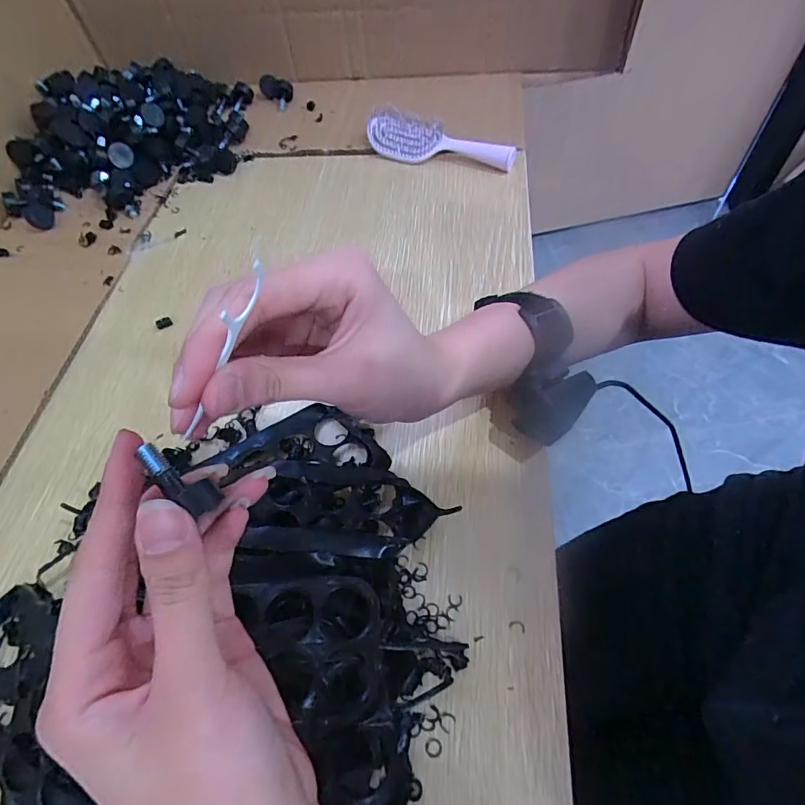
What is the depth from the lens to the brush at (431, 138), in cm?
51.3
